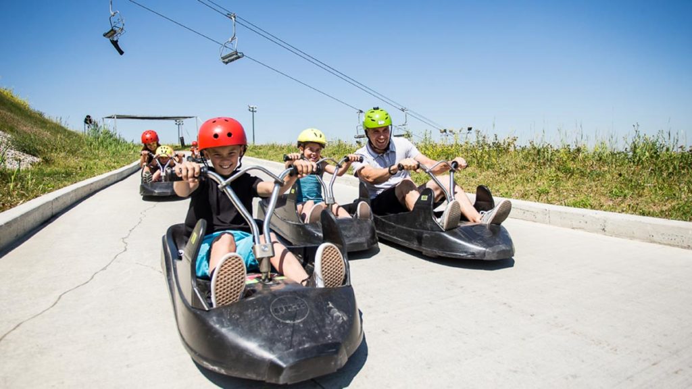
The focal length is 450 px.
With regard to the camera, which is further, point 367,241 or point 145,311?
point 367,241

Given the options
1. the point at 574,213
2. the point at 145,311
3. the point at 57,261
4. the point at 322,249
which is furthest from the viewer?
the point at 574,213

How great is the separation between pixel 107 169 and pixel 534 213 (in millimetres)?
11920

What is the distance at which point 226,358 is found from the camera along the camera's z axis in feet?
6.32

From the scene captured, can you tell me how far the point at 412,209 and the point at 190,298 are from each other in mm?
2611

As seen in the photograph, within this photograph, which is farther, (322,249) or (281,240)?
(281,240)

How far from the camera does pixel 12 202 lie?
5.82m

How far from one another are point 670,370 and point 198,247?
7.90 ft

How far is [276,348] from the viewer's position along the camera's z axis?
1.86m

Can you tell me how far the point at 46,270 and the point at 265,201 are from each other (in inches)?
86.5

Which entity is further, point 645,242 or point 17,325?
point 645,242

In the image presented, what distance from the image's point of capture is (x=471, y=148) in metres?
11.3

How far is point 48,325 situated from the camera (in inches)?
106

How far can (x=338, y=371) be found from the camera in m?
2.18

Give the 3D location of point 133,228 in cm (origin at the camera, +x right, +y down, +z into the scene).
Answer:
(-268, 43, 566)

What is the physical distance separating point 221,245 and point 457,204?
2171 millimetres

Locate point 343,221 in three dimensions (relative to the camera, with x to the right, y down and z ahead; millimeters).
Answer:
(-23, 261, 4273)

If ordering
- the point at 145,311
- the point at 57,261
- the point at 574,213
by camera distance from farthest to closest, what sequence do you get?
the point at 574,213, the point at 57,261, the point at 145,311

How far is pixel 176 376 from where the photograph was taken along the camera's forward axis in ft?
6.97

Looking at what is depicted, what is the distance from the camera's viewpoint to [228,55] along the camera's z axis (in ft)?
55.4

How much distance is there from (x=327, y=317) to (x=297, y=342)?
207 mm

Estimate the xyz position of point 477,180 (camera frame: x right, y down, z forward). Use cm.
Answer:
(257, -27, 875)

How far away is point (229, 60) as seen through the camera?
17.0 metres
